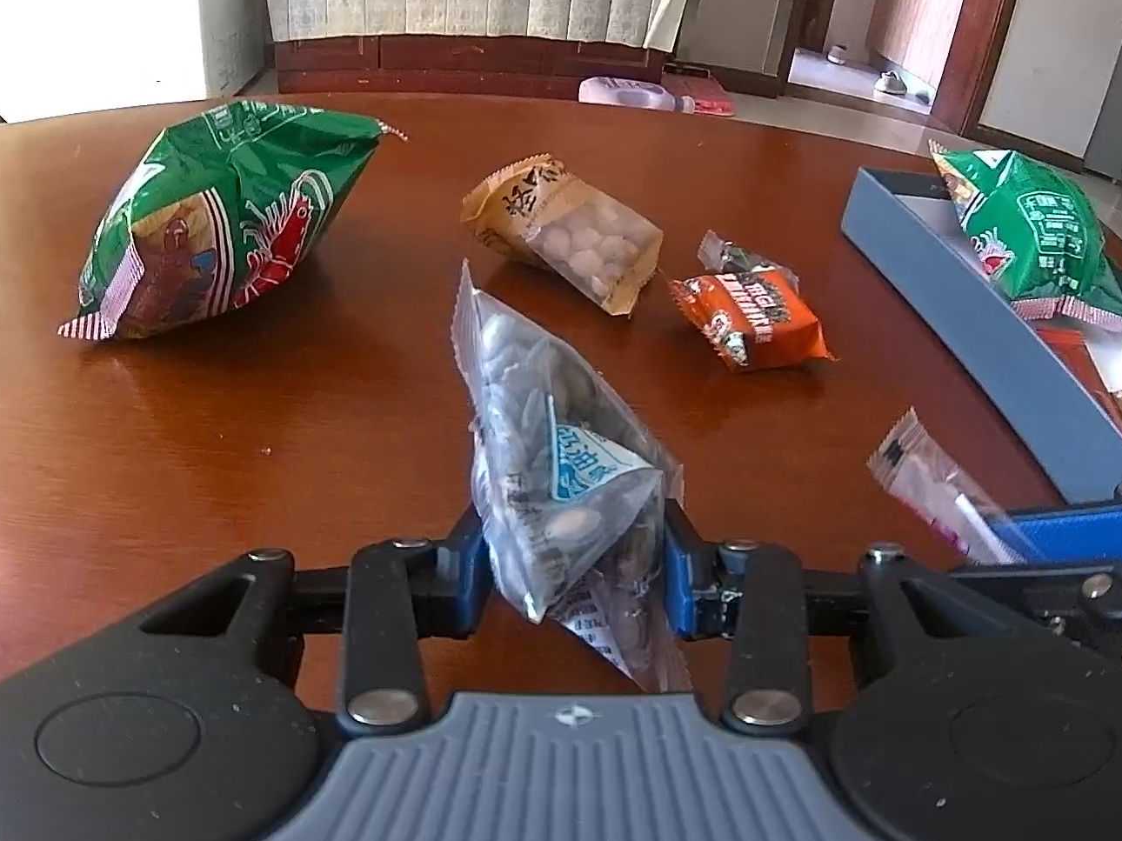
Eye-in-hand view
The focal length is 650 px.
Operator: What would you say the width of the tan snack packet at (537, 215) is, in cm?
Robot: I'd estimate 3.8 cm.
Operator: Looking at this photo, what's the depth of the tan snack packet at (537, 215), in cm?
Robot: Roughly 25.1 cm.
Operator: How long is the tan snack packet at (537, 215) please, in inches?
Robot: 3.1 in, roughly.
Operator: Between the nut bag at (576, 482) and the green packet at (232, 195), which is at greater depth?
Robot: The green packet lies farther out.
